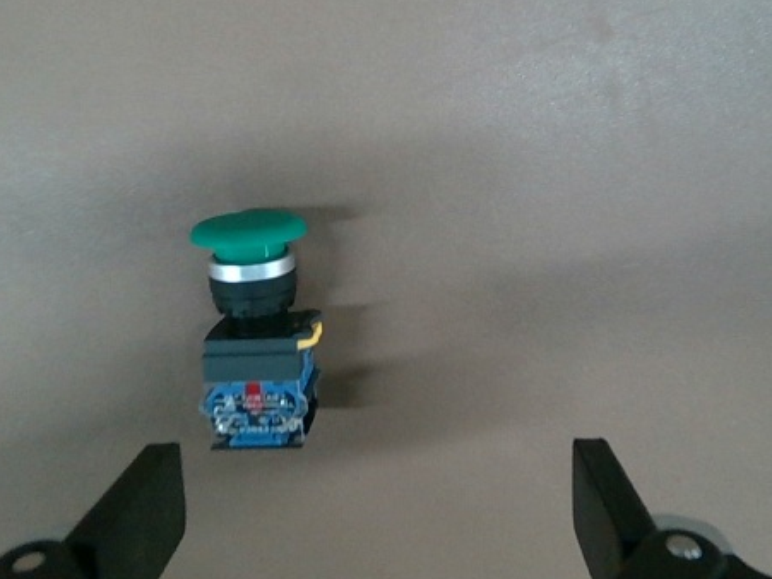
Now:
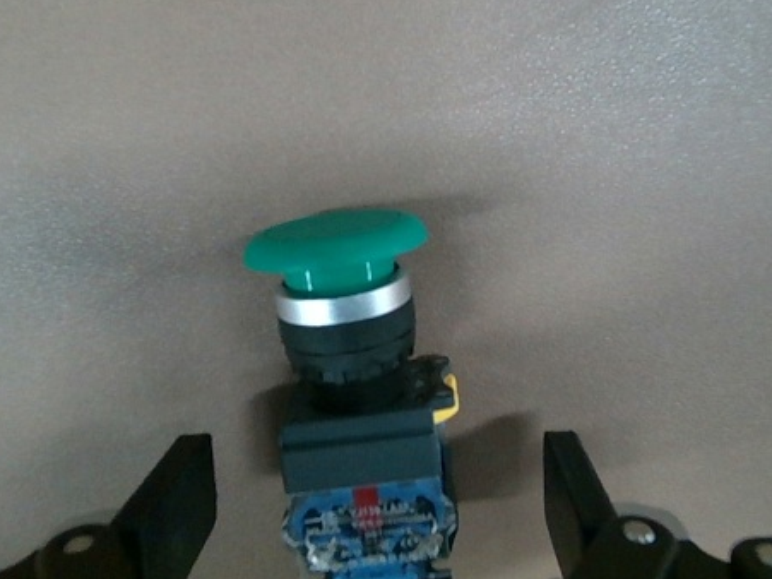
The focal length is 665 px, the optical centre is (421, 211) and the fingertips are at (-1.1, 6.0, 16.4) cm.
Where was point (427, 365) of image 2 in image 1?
[305, 315]
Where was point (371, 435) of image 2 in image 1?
[259, 352]
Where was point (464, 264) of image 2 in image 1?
[338, 251]
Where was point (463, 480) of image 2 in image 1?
[328, 392]
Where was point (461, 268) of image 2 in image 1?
[336, 253]
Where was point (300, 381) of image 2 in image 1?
[219, 314]
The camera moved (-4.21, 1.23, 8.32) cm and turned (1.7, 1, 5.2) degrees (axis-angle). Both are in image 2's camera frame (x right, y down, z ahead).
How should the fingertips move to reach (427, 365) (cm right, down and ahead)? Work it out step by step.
Same point in image 1: (305, 315)
Lens distortion: small
Corrected for the turn = (305, 315) rotated by (-1.7, -1, -5.2) degrees = (303, 346)
Shift in x = 303 - 427 = -124 px
Pixels from centre = 303 - 421 = -118 px
Depth = (focal length * move right - pixels from centre * move ahead) / shift = (665 * (-4.21) - (-118) * 8.32) / (-124) = (-2799.65 - (-981.76)) / (-124) = -1817.89 / (-124) = 14.7 cm
Right of the camera = (x - centre x) * depth / focal length = (427 - 421) * 14.7 / 665 = 0.1 cm
Down from the camera = (y - centre y) * depth / focal length = (365 - 211) * 14.7 / 665 = 3.4 cm
From the fingertips = (right, down, depth) - fingertips = (0.1, 3.4, 14.7) - (-1.1, 6.0, 16.4) = (1.2, -2.6, -1.7) cm
Between the fingers? no
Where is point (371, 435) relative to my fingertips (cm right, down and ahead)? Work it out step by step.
Same point in image 1: (259, 352)
Lens distortion: small
Corrected for the turn = (259, 352) rotated by (-1.7, -1, -5.2) degrees = (260, 388)
Shift in x = 260 - 371 = -111 px
Pixels from centre = 260 - 421 = -161 px
Depth = (focal length * move right - pixels from centre * move ahead) / shift = (665 * (-4.21) - (-161) * 8.32) / (-111) = (-2799.65 - (-1339.52)) / (-111) = -1460.13 / (-111) = 13.2 cm
Right of the camera = (x - centre x) * depth / focal length = (371 - 421) * 13.2 / 665 = -1.0 cm
Down from the camera = (y - centre y) * depth / focal length = (435 - 211) * 13.2 / 665 = 4.4 cm
From the fingertips = (right, down, depth) - fingertips = (-1.0, 4.4, 13.2) - (-1.1, 6.0, 16.4) = (0.1, -1.6, -3.2) cm
Between the fingers? no
